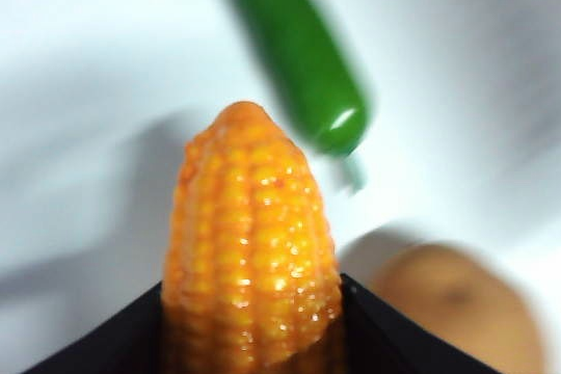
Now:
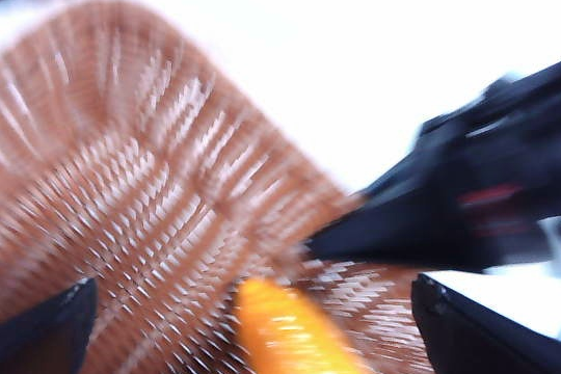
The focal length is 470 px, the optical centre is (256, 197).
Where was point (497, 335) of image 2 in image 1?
on the gripper
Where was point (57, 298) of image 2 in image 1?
on the gripper
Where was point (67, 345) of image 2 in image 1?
on the gripper
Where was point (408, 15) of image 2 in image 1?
out of view
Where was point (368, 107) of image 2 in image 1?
out of view
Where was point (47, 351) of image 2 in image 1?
on the gripper
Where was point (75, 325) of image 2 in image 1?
on the gripper
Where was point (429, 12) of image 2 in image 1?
out of view
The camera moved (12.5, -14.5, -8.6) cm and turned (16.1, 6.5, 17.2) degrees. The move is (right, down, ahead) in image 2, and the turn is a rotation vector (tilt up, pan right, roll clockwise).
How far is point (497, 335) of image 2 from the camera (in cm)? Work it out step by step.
In image 1: it moves with the camera, so can't triangulate
Estimated depth ≈ 8.5 cm
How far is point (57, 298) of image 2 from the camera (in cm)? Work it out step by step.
In image 1: it moves with the camera, so can't triangulate
Estimated depth ≈ 9.8 cm
